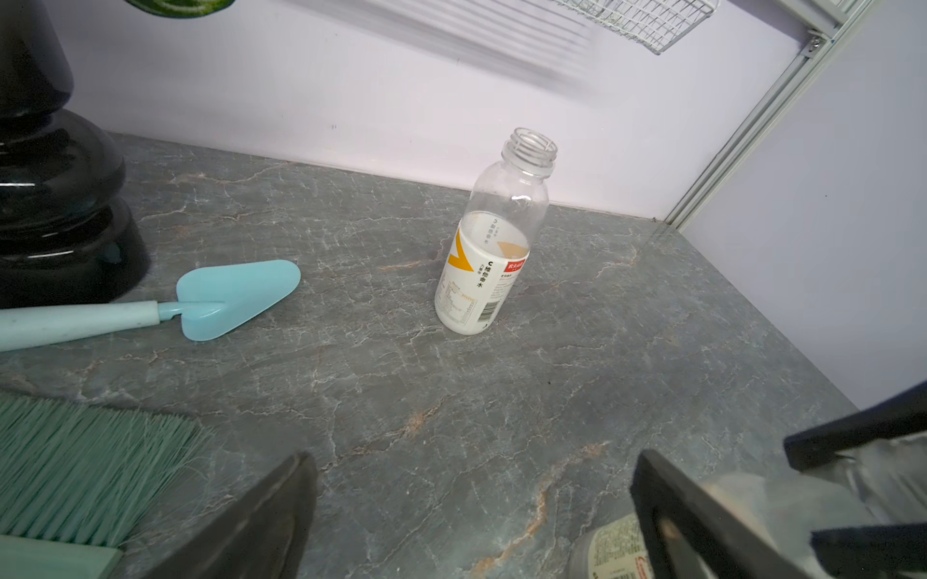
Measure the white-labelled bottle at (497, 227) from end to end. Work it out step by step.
True span ~ 18.0 cm
Edges: (456, 331), (536, 132)
Span in the image = sqrt((536 - 456)**2 + (331 - 132)**2) = 214 px
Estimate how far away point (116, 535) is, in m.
0.171
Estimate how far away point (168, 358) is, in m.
0.236
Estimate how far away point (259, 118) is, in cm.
44.0
